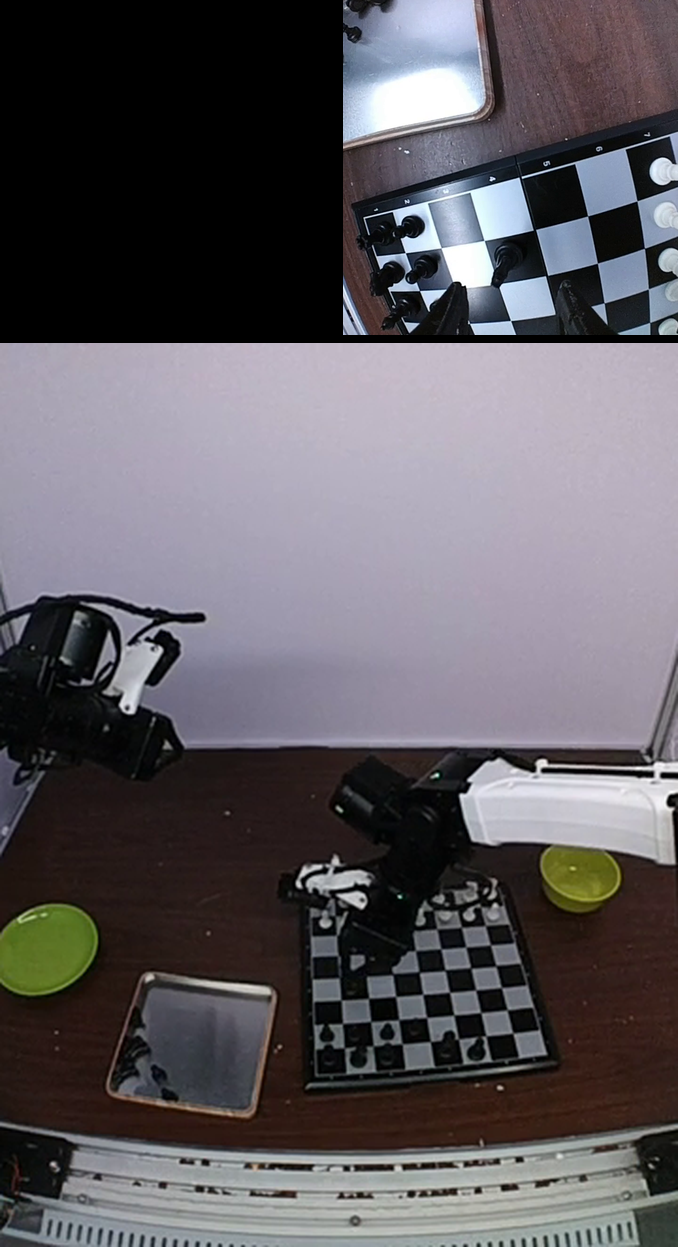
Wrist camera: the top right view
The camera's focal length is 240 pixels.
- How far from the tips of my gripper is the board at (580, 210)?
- 63 millimeters
